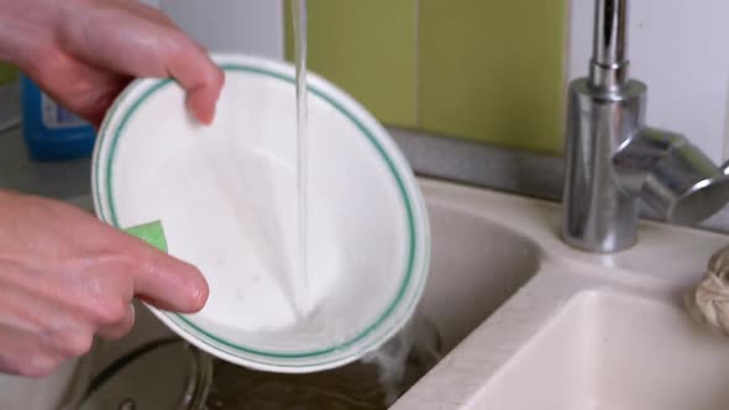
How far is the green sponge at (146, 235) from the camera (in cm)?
59.9
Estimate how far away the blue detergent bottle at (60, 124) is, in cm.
99.7
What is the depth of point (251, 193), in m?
0.71
